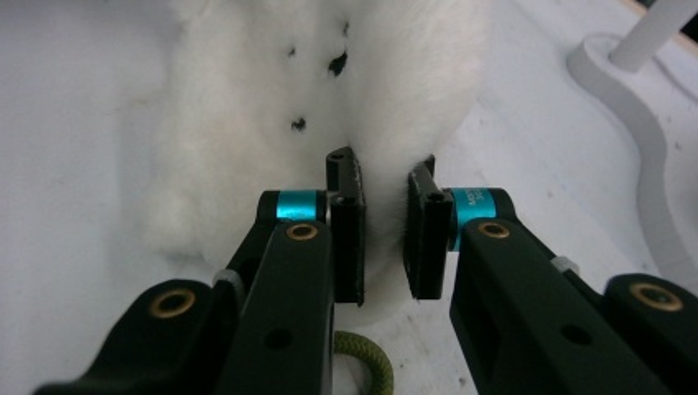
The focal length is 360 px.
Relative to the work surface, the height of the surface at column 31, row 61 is 0.0 cm.
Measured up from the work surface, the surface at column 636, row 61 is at 1.9 cm.
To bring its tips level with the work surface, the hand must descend 3.4 cm.
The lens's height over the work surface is 13.0 cm.
